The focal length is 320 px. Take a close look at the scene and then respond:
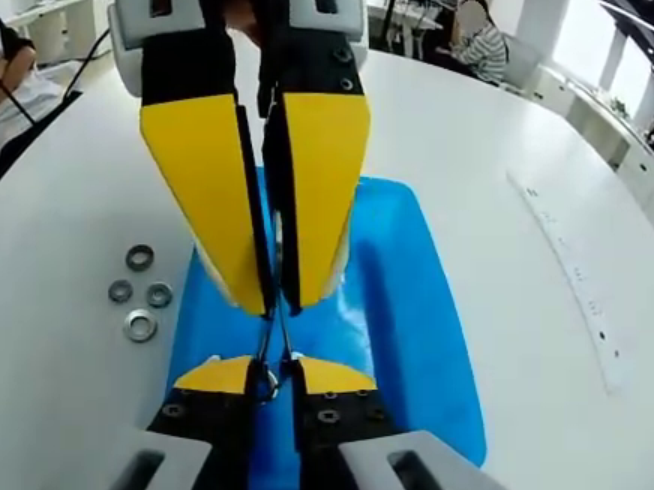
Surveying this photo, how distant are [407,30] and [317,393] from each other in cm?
233.6

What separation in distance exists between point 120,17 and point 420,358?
0.19 meters

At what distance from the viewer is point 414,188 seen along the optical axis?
0.29m

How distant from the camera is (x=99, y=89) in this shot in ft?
1.03

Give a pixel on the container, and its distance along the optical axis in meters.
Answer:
(411,301), 0.174 meters

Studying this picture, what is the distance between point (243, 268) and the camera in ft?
0.20

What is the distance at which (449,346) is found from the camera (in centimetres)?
13.6

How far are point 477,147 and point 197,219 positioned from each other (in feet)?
1.40

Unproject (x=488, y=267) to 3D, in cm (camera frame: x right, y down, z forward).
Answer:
(13.6, 2.1, 24.3)

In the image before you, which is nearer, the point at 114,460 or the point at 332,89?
the point at 114,460

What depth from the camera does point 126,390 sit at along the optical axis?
126 mm

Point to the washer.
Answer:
(264, 378)

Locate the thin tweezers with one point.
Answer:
(276, 301)

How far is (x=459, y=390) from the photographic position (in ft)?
0.40

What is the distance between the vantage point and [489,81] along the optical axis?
171.4 centimetres

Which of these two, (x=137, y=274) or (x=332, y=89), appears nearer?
(x=332, y=89)

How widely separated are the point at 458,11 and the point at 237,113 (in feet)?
7.35

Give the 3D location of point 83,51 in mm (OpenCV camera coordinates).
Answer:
(-2377, -1926, 2017)

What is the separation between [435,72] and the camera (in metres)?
0.62

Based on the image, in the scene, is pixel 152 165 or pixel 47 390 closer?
pixel 47 390
